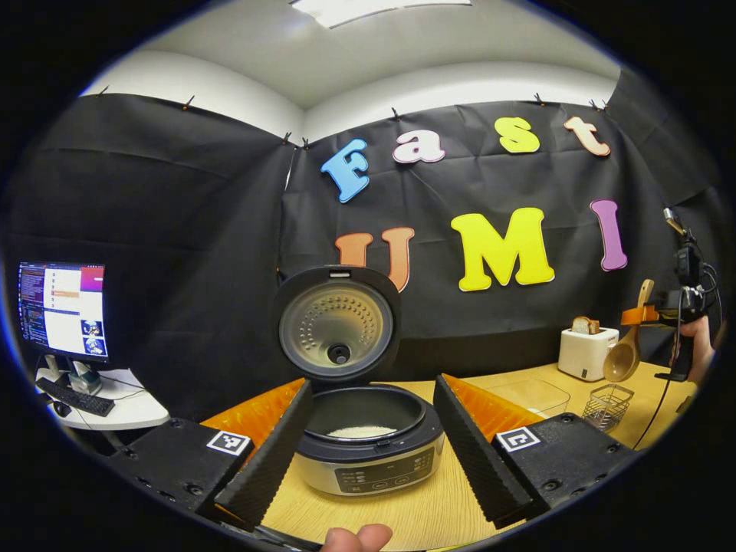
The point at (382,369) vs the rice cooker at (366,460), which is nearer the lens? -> The rice cooker at (366,460).
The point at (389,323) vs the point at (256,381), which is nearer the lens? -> The point at (389,323).
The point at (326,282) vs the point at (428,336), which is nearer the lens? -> The point at (326,282).
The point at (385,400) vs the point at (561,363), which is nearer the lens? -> The point at (385,400).
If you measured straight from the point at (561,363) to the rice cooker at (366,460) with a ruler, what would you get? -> My estimate is 0.708 meters.
